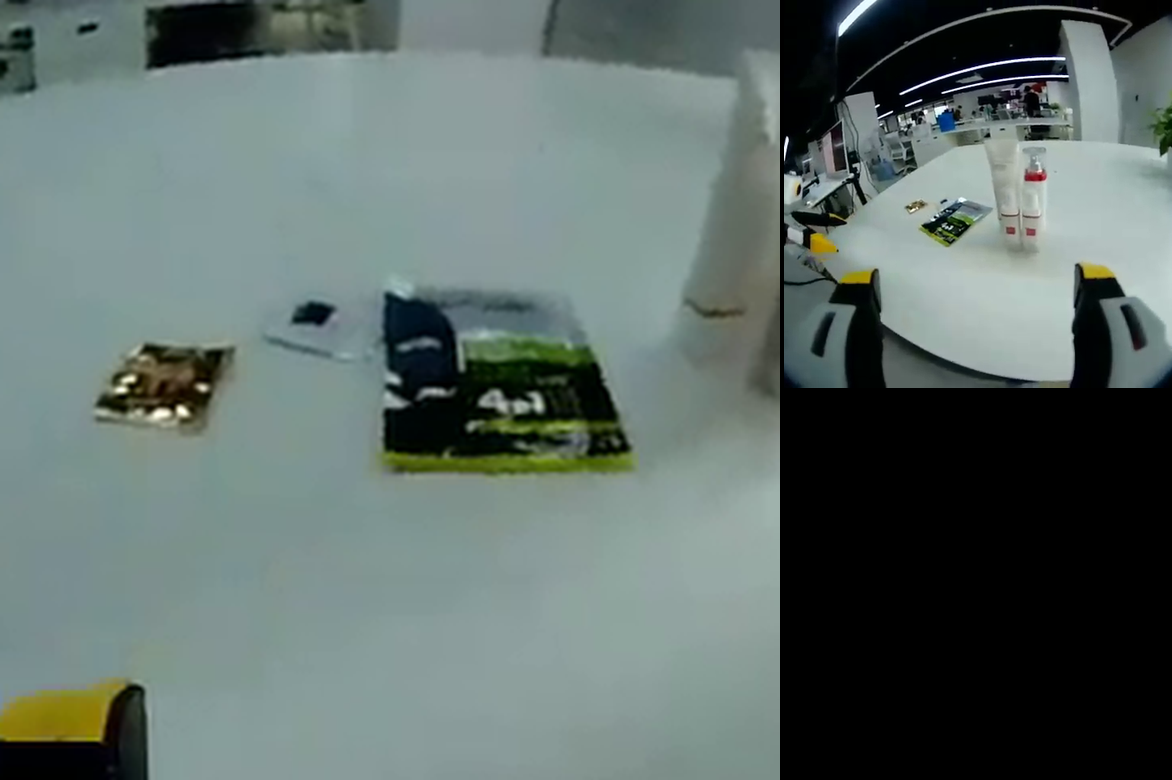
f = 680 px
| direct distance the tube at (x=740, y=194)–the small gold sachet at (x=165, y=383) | 32 cm |
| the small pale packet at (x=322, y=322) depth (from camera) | 39 cm |
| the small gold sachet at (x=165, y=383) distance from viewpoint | 34 cm |
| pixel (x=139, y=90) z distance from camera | 83 cm |
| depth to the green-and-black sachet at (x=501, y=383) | 35 cm |
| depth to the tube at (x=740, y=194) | 31 cm |
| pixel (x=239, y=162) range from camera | 60 cm |
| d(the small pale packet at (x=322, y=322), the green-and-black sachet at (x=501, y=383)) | 11 cm |
